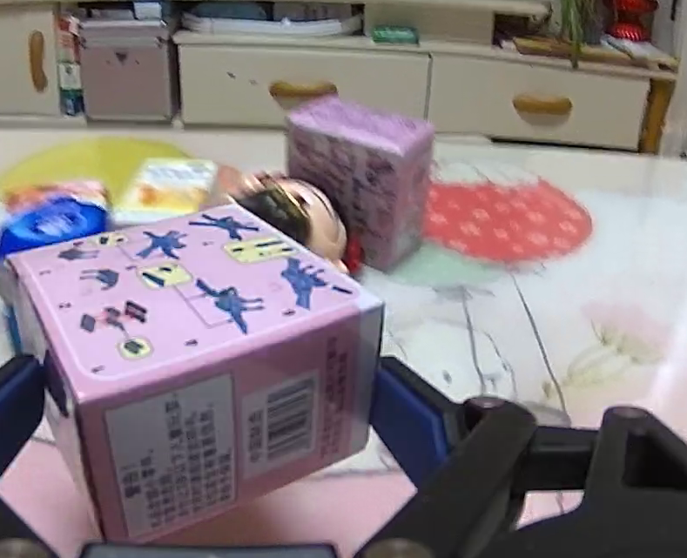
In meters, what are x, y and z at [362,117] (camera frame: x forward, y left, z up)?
(0.317, -0.011, 0.080)

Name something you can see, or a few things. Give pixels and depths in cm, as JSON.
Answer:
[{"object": "pink carton", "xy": [205, 354], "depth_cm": 10.1}]

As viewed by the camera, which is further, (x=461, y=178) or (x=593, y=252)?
(x=461, y=178)

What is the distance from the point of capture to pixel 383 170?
0.305 metres

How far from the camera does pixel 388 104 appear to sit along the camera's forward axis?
4.216 ft

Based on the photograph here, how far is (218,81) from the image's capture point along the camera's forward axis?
1.253 meters

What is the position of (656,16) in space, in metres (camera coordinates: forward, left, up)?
(1.382, -0.806, 0.610)

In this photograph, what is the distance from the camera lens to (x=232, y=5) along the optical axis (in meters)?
1.259

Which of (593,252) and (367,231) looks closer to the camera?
(367,231)

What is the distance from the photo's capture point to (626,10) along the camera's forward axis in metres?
1.368

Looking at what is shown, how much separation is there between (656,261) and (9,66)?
53.99 inches

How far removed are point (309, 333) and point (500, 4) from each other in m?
1.258

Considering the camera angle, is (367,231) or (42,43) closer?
(367,231)

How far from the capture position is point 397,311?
30.4 cm

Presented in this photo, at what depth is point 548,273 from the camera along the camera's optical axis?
0.342 meters

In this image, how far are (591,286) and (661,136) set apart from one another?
4.157ft

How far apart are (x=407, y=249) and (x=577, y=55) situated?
110.2 cm

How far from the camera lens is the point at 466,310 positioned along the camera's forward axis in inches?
12.12
